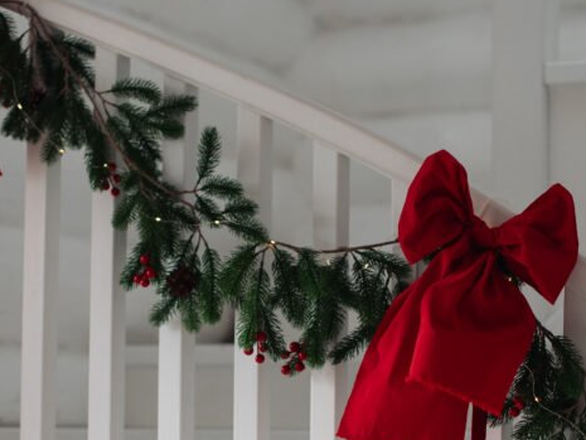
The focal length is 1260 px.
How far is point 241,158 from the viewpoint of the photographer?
6.21 ft

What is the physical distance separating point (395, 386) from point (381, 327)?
98 millimetres

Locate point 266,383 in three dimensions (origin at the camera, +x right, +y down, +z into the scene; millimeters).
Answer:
(-39, 240, 1831)

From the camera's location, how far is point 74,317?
2.95 metres

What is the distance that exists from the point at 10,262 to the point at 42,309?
0.85 metres

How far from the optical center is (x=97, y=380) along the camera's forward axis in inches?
75.7

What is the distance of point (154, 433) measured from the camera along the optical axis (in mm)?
2519

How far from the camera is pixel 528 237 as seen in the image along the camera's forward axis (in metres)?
1.61

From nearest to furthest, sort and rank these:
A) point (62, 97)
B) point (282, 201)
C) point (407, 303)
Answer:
1. point (407, 303)
2. point (62, 97)
3. point (282, 201)

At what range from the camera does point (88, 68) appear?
6.61 ft

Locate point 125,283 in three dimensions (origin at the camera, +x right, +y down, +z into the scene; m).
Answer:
(-0.25, 0.10, 1.89)

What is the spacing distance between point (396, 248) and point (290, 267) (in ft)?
4.32

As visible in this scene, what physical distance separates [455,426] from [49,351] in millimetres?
699

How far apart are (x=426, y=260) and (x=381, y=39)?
8.12ft

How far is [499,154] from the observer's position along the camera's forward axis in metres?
2.79

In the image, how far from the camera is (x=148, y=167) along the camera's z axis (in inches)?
75.3

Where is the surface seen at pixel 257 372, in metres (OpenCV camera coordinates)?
(-0.05, 0.22, 1.82)

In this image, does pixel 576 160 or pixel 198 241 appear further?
pixel 576 160

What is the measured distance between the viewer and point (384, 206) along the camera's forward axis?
12.8 feet

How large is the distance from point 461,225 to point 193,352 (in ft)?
1.58

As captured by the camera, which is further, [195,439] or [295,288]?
[195,439]

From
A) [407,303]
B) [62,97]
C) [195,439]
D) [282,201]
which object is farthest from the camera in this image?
[282,201]
